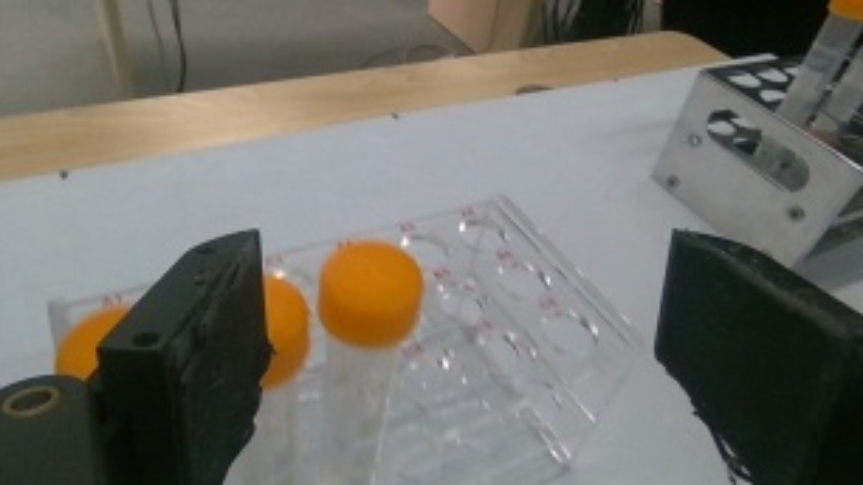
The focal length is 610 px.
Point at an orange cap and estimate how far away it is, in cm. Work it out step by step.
Position in the image: (368, 291)
Edges: (370, 243), (370, 345)
Size in the image = 345 - 243 = 102 px
Physical size ≈ 2.1 cm
Distance from the camera = focal length × physical size / size in the image = 610 × 2.1 / 102 = 12.6 cm
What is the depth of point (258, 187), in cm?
33.2
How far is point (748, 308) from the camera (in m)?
0.085
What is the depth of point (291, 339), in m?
0.100
